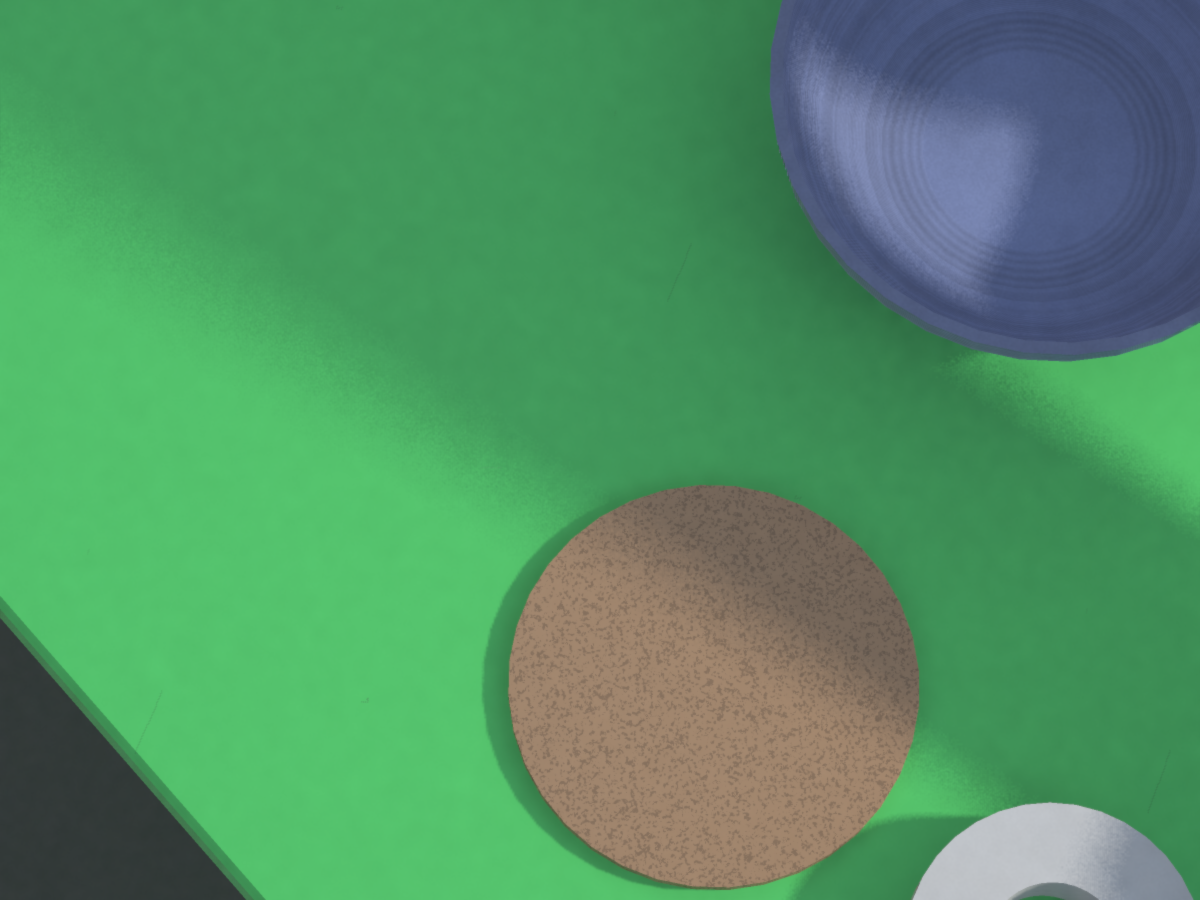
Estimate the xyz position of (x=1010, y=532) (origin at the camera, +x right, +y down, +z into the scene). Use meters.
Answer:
(0.100, 0.020, 0.929)

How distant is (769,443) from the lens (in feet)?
3.066

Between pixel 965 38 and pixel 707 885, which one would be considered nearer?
pixel 707 885

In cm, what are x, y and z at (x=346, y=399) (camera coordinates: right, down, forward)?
(-6.2, -1.2, 93.6)

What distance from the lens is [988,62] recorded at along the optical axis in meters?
0.959

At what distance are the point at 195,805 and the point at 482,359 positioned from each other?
0.130 m

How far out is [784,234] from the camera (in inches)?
37.38

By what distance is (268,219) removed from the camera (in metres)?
0.948

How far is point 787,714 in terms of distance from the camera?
912 mm

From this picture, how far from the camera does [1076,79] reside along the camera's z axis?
37.71 inches

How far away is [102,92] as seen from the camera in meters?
0.956

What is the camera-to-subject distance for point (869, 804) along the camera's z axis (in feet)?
2.973

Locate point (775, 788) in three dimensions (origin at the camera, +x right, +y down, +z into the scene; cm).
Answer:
(4.2, 8.0, 90.7)

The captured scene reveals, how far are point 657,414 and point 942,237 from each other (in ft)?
0.274

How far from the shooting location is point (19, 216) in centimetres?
94.7

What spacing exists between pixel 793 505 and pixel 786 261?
0.064 meters

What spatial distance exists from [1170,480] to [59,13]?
0.301 metres

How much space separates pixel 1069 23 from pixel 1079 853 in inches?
8.42

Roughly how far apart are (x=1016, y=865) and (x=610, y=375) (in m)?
0.157
